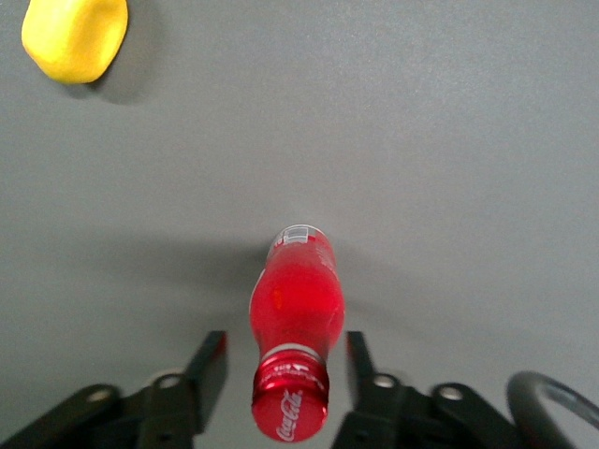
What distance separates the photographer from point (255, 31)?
26.4 centimetres

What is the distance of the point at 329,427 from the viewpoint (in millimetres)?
334

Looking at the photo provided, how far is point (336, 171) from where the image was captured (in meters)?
0.286

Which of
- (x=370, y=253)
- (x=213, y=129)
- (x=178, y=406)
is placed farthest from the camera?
(x=370, y=253)

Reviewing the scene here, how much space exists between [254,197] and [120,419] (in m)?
0.206

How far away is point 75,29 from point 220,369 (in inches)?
8.87

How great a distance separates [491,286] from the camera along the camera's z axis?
30.9cm

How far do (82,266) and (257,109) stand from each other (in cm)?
19.4

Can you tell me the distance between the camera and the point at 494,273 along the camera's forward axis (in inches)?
12.06

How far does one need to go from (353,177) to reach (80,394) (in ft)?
0.754

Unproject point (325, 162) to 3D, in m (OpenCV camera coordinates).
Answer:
(0.017, -0.049, 0.285)

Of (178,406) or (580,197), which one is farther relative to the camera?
(580,197)

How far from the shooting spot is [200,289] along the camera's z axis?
30.4cm

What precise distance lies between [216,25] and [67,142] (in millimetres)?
146

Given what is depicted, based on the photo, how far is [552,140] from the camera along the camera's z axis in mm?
285

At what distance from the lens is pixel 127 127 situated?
0.906 ft

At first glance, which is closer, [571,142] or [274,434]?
[274,434]

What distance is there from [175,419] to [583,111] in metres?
0.345

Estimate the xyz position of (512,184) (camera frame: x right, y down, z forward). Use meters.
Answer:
(0.169, -0.033, 0.291)

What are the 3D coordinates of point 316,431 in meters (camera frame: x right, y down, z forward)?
(0.004, 0.067, 0.115)

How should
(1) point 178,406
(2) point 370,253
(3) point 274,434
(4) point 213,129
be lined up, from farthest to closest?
(2) point 370,253, (4) point 213,129, (3) point 274,434, (1) point 178,406

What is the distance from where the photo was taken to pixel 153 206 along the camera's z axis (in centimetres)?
28.9

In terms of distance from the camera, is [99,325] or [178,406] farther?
[99,325]
